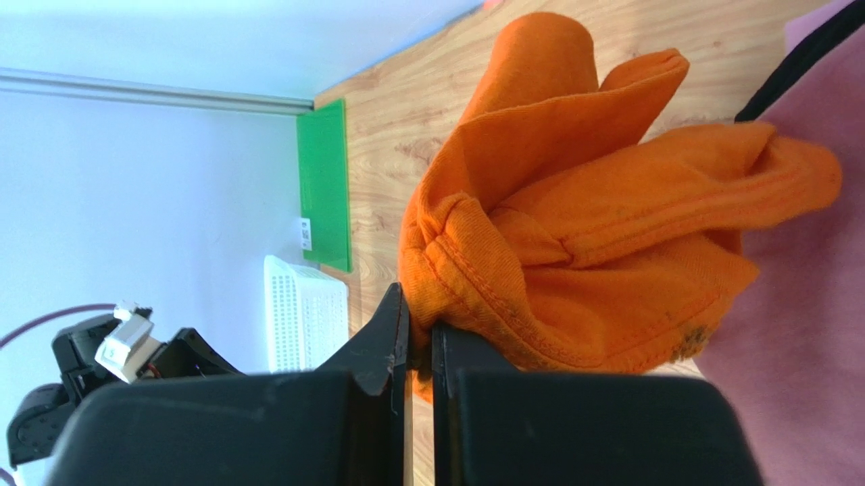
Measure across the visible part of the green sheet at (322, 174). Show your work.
Physical size ≈ 31.3 cm
Edges: (320, 109), (327, 265)
Size in the image = √((327 - 320)² + (265 - 109)²) = 156 px
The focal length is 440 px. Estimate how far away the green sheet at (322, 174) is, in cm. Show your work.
Distance from the camera = focal length · physical size / size in the image = 440 · 31.3 / 156 = 88.3 cm
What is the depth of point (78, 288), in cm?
77.8
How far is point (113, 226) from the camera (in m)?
0.799
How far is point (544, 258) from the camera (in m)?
0.127
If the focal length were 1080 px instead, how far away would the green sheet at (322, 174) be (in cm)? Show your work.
Distance from the camera = focal length · physical size / size in the image = 1080 · 31.3 / 156 = 216.7 cm
